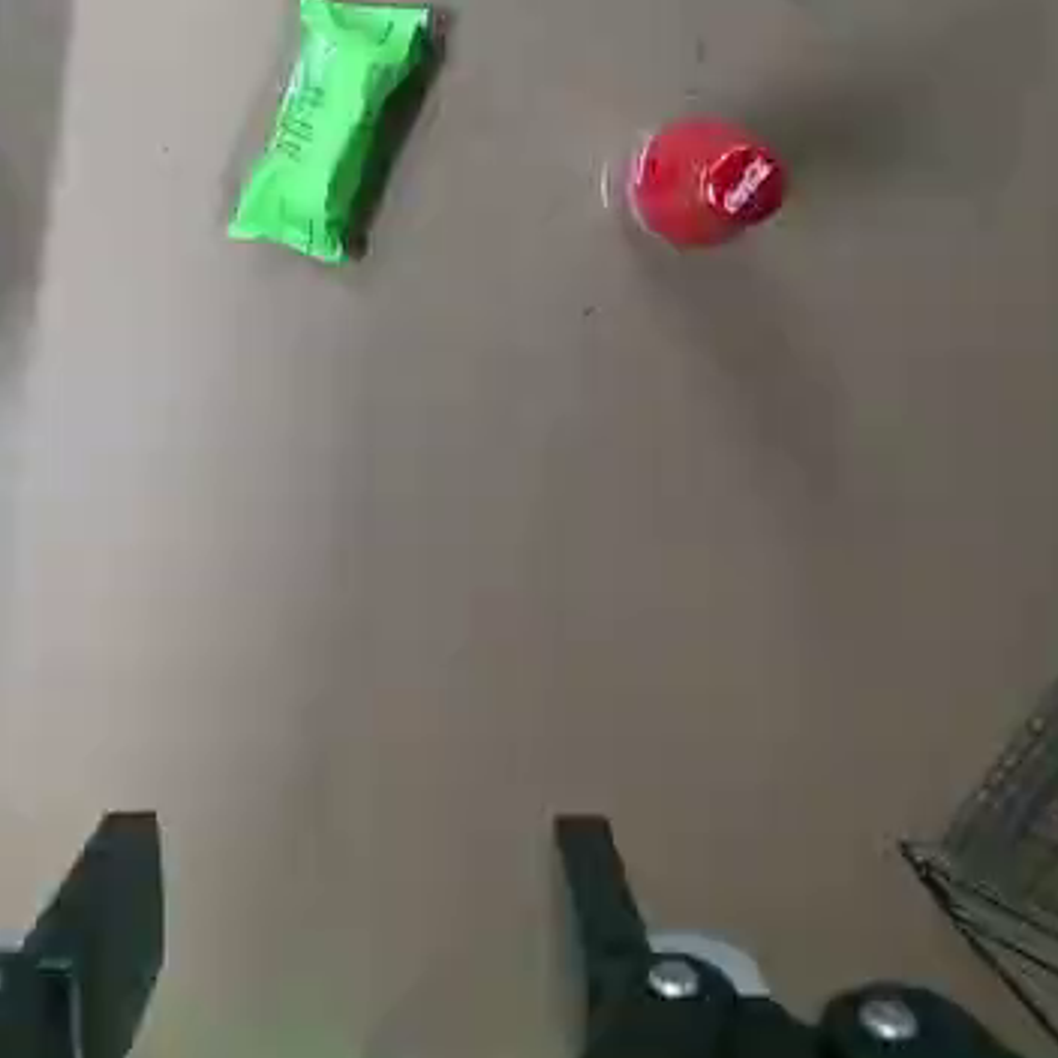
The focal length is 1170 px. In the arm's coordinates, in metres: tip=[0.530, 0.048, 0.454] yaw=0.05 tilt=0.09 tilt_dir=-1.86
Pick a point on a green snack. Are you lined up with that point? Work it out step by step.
Green snack: at (356, 49)
Spot straight below the gripper: (438, 380)
Gap right in the image ≈ -0.034 m
Gap up in the image ≈ 0.158 m
Image right, in the arm's axes = (cos(yaw), sin(yaw)) = (cos(0.05), sin(0.05)) = (0.999, 0.050)
Image up, in the arm's axes = (-sin(yaw), cos(yaw)) = (-0.050, 0.999)
Move = gap right × image right + gap up × image up = -0.034 × (0.999, 0.050) + 0.158 × (-0.050, 0.999) = (-0.042, 0.156) m
Target = tip + move = (0.530, 0.048) + (-0.042, 0.156) = (0.488, 0.204) m
Length of the move = √((-0.042)² + 0.156²) = 0.162 m
Lined up (within 0.02 m)? 0.162 ≥ 0.02, so no
